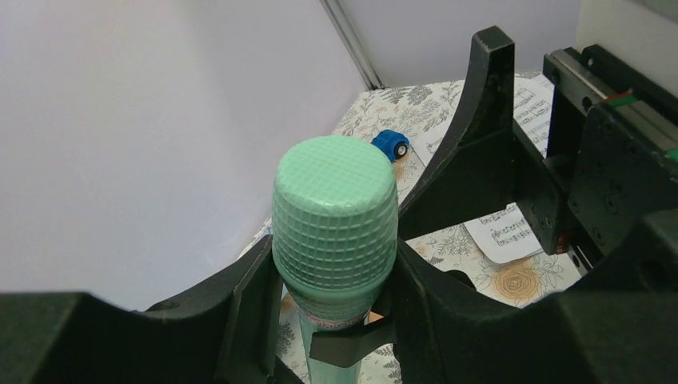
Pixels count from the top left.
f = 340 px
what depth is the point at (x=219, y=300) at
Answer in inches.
About 3.0 inches

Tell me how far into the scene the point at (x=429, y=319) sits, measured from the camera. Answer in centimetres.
About 7.5 centimetres

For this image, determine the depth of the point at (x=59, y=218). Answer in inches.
About 18.1 inches

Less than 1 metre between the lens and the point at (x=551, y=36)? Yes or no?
Yes

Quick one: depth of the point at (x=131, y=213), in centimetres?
About 52.2 centimetres

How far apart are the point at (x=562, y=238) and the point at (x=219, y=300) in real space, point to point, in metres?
About 0.151 metres

